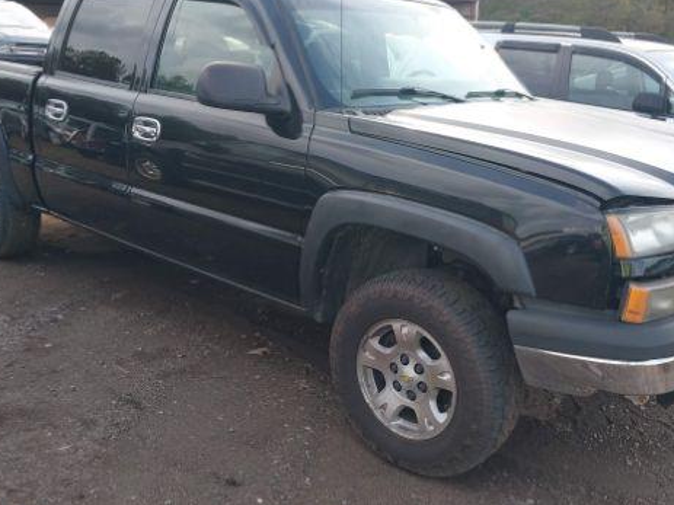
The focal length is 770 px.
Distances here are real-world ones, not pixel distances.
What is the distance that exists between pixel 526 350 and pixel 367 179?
2.98 ft

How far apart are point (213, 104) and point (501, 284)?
4.67 ft

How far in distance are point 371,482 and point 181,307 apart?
2133 mm

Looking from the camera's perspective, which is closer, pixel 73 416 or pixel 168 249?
pixel 73 416

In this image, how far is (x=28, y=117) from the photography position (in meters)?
4.79

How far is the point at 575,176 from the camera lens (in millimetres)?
2562

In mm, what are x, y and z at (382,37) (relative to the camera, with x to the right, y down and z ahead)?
(219, -1040, 3734)

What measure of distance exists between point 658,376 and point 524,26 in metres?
6.10

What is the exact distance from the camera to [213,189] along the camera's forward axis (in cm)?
364

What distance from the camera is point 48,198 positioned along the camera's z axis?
487 centimetres

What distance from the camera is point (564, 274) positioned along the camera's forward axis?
8.28 ft

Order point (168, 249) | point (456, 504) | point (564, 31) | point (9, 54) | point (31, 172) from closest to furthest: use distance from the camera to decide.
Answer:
point (456, 504), point (168, 249), point (31, 172), point (9, 54), point (564, 31)

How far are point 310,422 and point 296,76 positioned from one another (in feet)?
5.00

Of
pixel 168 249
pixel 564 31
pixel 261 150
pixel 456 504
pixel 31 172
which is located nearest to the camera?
pixel 456 504

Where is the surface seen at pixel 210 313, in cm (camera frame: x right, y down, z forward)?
(-76, 37, 467)

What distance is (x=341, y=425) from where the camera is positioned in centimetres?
342

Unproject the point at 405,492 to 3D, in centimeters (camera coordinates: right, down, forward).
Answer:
(26, 92, 293)

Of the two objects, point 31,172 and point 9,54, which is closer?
point 31,172

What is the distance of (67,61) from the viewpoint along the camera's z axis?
15.2 feet

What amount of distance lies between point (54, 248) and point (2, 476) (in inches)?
124

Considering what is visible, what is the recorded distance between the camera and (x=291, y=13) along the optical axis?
3510 millimetres

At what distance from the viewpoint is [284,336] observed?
14.4 feet
